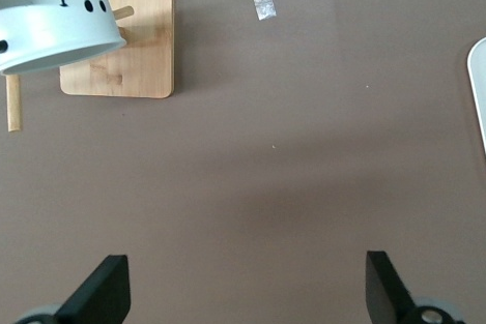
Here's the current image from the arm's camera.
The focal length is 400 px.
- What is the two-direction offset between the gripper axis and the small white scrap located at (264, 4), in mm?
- left: 5 mm, up: 171 mm
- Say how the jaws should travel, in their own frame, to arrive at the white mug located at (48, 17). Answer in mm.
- left: 145 mm, up: 116 mm, forward: 118 mm
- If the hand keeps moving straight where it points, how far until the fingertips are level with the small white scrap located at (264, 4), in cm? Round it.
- 39 cm
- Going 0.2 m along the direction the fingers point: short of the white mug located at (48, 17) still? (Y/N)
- N
